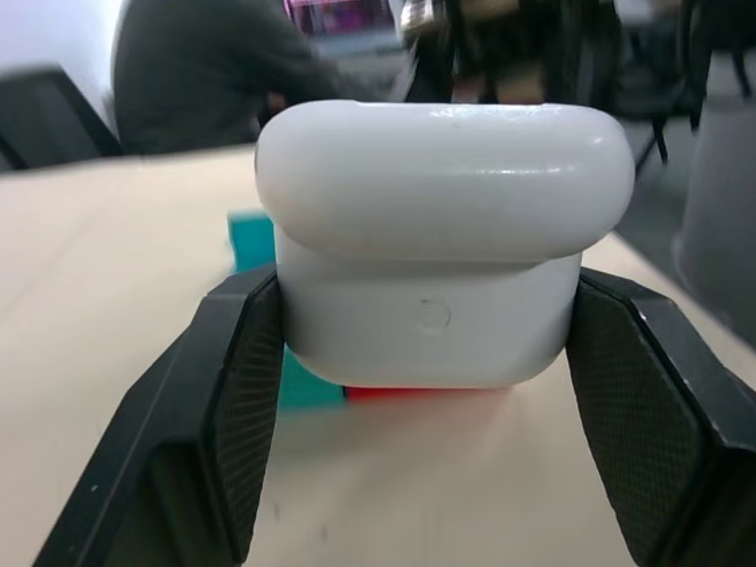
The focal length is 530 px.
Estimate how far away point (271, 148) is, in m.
0.077
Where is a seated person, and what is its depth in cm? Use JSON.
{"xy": [201, 59], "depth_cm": 90.0}
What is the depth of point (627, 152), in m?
0.076
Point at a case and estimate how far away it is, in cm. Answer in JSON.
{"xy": [429, 286], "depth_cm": 8.2}
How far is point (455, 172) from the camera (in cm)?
7.2
